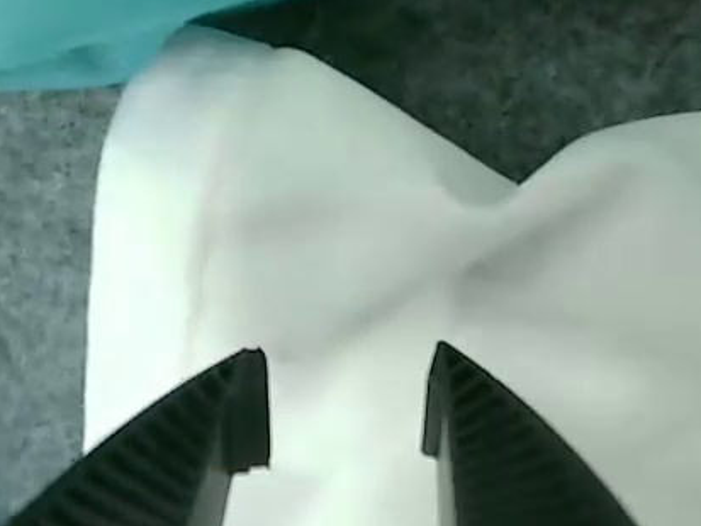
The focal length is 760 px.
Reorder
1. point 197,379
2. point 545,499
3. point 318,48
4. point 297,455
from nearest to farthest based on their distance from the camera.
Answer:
point 545,499
point 197,379
point 318,48
point 297,455

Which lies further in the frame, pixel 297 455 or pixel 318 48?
pixel 297 455

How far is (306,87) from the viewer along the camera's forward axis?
0.467ft

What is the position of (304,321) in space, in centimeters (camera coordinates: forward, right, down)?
(15.4, -0.9, 1.2)

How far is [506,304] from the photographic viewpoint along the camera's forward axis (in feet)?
0.515

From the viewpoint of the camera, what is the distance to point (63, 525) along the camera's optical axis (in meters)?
0.089

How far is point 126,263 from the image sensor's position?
0.495 feet

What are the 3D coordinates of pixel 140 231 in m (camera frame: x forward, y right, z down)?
(0.149, -0.041, -0.006)

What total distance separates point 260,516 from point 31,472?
0.166 feet

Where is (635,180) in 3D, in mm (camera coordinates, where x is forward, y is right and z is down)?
(151, 55, -16)

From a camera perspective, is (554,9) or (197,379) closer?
(197,379)

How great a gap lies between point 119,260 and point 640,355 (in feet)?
0.353

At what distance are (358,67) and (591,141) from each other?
0.154 ft

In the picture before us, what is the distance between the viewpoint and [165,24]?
10.4 cm

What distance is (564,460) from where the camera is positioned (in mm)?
103

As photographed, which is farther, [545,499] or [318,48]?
[318,48]

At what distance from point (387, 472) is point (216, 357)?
4.6 cm

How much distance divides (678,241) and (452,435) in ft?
0.244

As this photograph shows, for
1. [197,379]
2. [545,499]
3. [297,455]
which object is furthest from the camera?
[297,455]

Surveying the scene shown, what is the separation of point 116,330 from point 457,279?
0.070m

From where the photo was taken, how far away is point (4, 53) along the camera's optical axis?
0.311 ft

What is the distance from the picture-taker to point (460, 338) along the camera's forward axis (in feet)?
0.518

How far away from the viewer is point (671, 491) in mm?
168
